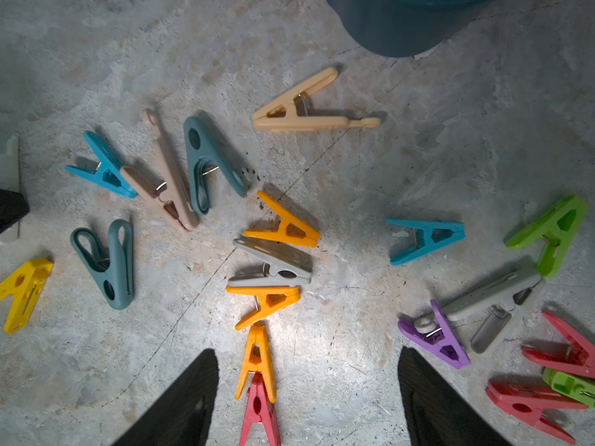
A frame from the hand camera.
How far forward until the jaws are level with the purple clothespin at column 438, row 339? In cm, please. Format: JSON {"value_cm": 5.0}
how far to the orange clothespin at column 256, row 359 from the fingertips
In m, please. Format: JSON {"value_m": 0.095}
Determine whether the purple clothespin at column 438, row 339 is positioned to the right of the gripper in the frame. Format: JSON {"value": true}
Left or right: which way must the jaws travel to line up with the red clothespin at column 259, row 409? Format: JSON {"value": "left"}
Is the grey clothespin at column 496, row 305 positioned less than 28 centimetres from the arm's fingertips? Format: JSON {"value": true}
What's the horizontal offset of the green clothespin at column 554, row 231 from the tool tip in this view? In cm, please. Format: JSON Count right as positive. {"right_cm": 15.2}
